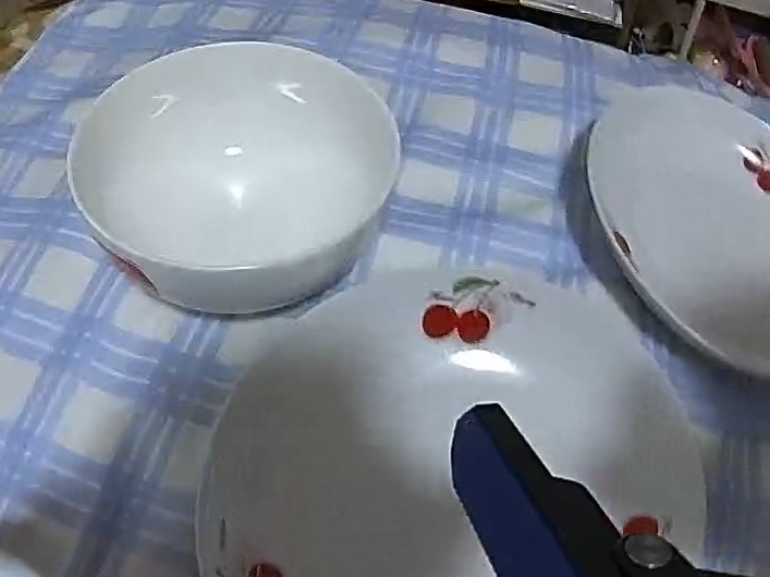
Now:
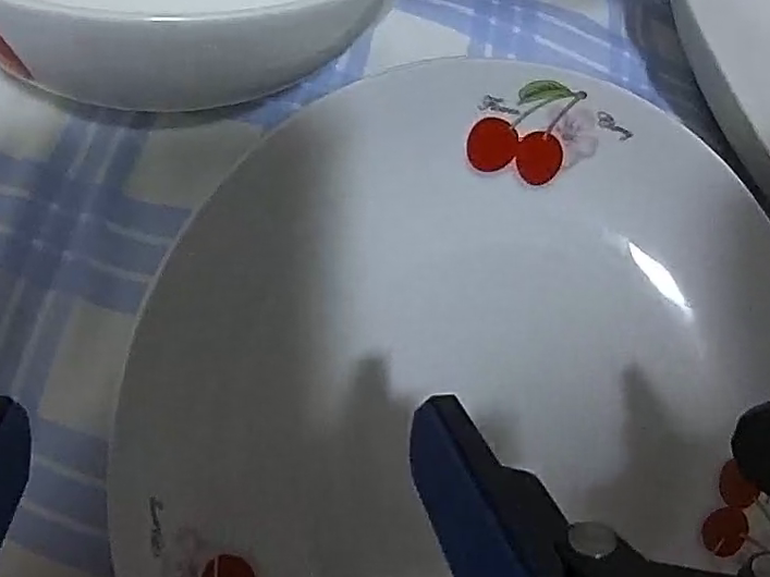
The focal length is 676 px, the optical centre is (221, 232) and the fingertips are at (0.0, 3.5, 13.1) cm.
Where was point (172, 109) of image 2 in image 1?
[245, 311]
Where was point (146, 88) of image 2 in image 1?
[229, 300]
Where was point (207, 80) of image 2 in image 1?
[265, 293]
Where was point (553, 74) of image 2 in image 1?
[476, 272]
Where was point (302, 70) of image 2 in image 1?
[324, 282]
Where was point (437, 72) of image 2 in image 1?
[397, 280]
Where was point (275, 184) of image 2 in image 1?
[300, 353]
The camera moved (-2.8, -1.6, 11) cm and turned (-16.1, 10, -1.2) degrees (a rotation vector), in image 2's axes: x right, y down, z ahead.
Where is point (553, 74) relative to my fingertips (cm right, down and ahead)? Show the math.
In image 1: (476, 272)
Lens distortion: too large to triangulate
Depth ≈ 15.2 cm
Right of the camera ≈ 8.4 cm
Down from the camera ≈ -4.0 cm
Offset = (right, down, depth) - fingertips = (8.4, -4.0, 15.2) - (0.0, 3.5, 13.1) = (8.4, -7.5, 2.1) cm
Between the fingers? no
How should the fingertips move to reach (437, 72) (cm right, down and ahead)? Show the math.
In image 1: (397, 280)
Lens distortion: small
Without the rotation = (397, 280) rotated by (16.1, -10, 1.2) degrees = (278, 91)
Shift in x = 278 - 437 = -159 px
Pixels from centre = 278 - 221 = 57 px
Depth = (focal length · move right - pixels from centre · move ahead) / shift = (676 · (-2.8) - 57 · 11) / (-159) = (-1892.8 - 627) / (-159) = -2519.8 / (-159) = 15.8 cm
Right of the camera ≈ 5.3 cm
Down from the camera ≈ -4.0 cm
Offset = (right, down, depth) - fingertips = (5.3, -4.0, 15.8) - (0.0, 3.5, 13.1) = (5.3, -7.5, 2.7) cm
Between the fingers? no
